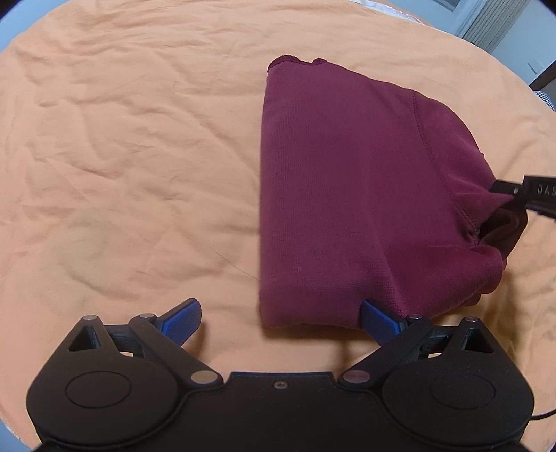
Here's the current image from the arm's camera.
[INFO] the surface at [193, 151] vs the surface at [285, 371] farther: the surface at [193, 151]
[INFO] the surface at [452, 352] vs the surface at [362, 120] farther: the surface at [362, 120]
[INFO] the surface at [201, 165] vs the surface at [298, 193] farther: the surface at [201, 165]
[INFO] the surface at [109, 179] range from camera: 0.195 metres
